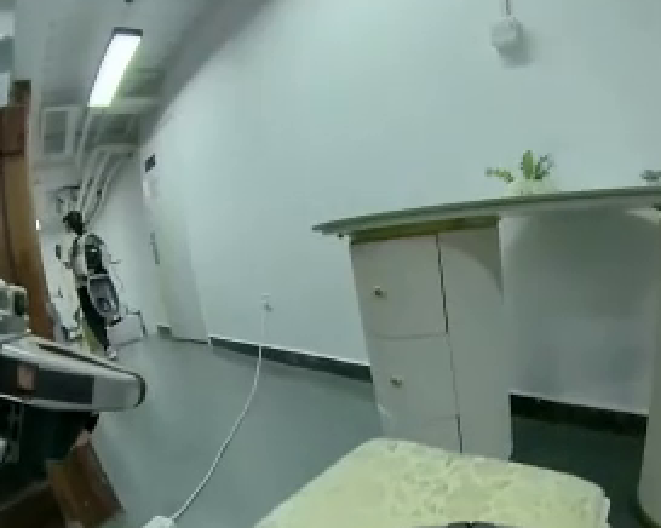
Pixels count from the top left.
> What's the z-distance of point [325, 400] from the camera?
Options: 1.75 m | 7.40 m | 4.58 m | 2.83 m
1.75 m
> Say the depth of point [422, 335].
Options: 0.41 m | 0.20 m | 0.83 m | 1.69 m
0.83 m
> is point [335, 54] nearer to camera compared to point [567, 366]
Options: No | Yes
No
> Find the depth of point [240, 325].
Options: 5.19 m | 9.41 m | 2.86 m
2.86 m
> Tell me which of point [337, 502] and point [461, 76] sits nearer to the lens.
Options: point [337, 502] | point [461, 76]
point [337, 502]
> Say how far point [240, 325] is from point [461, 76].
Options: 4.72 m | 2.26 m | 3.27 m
2.26 m
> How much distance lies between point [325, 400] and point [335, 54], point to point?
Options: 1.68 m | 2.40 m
1.68 m
